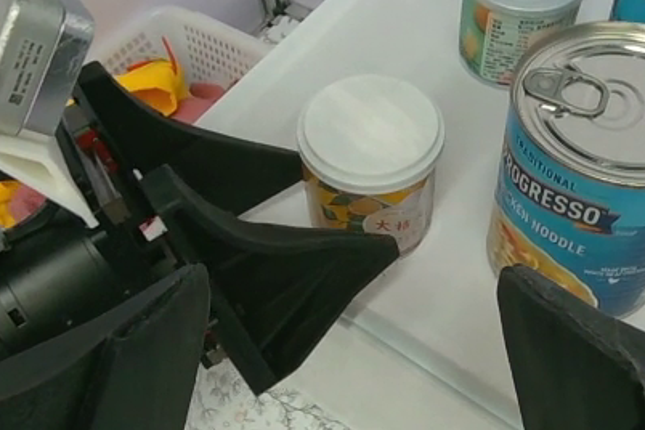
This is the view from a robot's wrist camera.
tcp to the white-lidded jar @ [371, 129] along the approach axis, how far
It's 0.120 m.
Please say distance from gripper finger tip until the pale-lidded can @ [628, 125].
0.133 m away.
